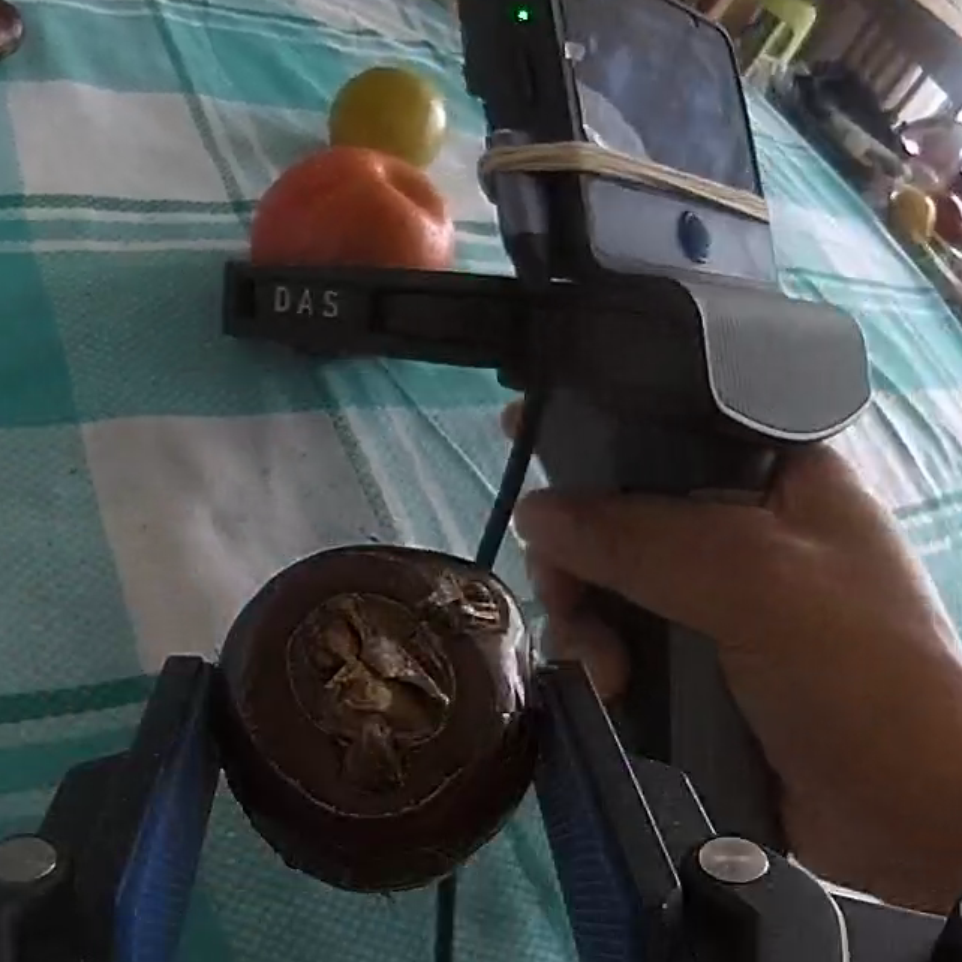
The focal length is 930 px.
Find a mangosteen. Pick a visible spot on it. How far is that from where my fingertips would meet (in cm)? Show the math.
Where the fingertips would meet: pixel (366, 687), depth ≈ 13.1 cm
Mangosteen: pixel (376, 720), depth ≈ 10.6 cm
Forward = object depth − fingertip depth = 10.6 − 13.1 = -2.5 cm
Right of the fingertips ≈ 0.1 cm
Down from the fingertips ≈ -0.3 cm
Total distance = √(forward² + right² + down²) = √((-2.5)² + 0.1² + (-0.3)²) = 2.5 cm
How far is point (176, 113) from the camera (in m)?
0.358
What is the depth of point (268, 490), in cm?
25.7
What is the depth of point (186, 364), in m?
0.273
